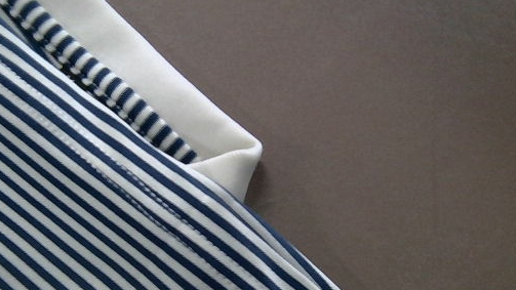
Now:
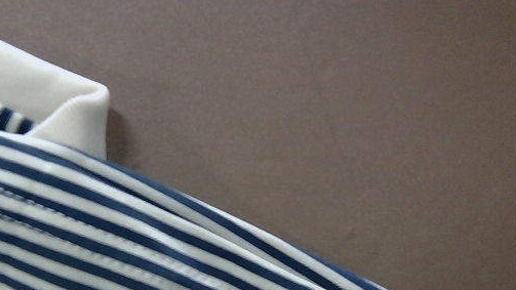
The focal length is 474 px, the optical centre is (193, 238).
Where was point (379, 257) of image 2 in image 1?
out of view
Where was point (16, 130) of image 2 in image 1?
[182, 157]
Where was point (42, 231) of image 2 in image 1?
[187, 245]
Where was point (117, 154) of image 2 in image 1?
[253, 193]
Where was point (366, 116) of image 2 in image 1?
[468, 218]
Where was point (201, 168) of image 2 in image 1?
[317, 224]
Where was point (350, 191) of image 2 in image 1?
[435, 277]
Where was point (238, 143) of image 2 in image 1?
[353, 212]
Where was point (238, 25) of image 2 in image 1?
[382, 113]
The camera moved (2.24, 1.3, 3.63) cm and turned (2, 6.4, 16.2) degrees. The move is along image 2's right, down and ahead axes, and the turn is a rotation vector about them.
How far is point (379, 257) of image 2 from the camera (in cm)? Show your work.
Same point in image 1: out of view, so can't triangulate
Estimated depth ≈ 15.1 cm
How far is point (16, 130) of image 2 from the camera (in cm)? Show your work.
Same point in image 1: (182, 157)
Lens distortion: small
Corrected for the turn = (182, 157) rotated by (-2, -6.4, -16.2) degrees = (109, 187)
Shift in x = 109 - 16 = 93 px
Pixels from centre = 109 - 193 = -84 px
Depth = (focal length · move right - pixels from centre · move ahead) / shift = (474 · 2.24 - (-84) · 3.63) / 93 = (1061.76 - (-304.92)) / 93 = 1366.68 / 93 = 14.7 cm
